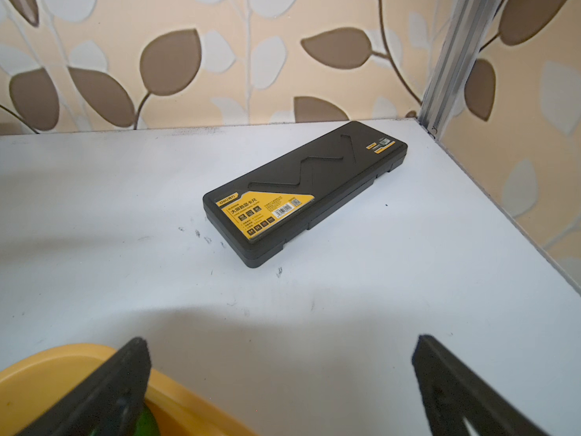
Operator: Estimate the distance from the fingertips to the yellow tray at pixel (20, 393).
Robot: It's 12.8 cm.
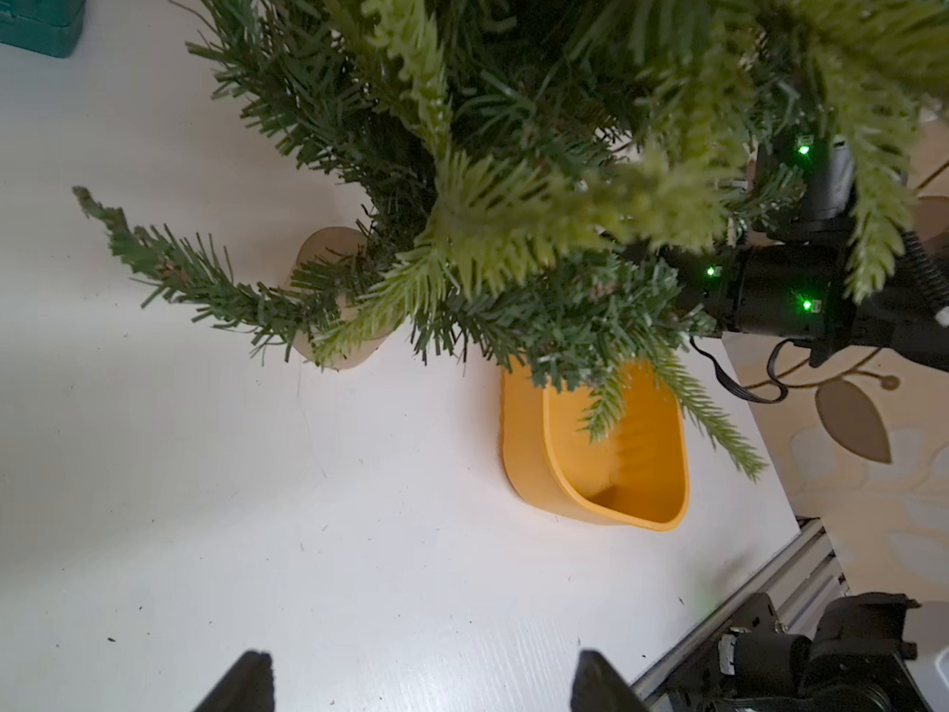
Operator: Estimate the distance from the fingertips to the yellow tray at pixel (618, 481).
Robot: It's 39.3 cm.
